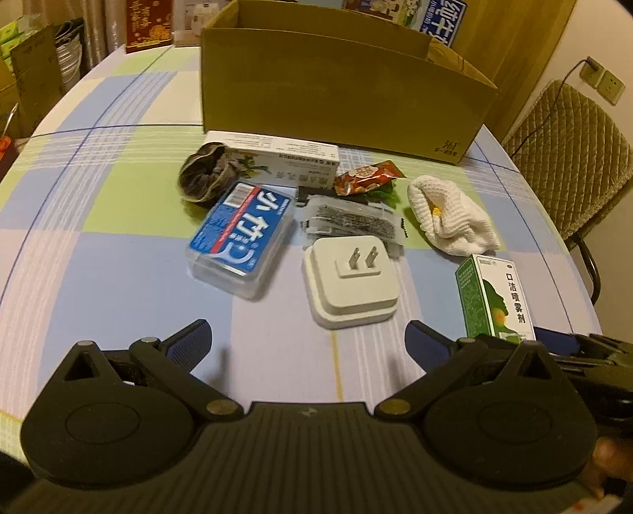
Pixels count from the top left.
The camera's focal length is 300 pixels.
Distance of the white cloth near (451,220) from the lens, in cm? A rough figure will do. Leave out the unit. 24
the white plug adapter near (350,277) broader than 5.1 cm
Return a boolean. true
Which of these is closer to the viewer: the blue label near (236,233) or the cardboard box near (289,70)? blue label
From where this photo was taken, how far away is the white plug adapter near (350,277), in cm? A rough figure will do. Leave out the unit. 20
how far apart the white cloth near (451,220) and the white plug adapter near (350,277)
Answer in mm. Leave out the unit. 114
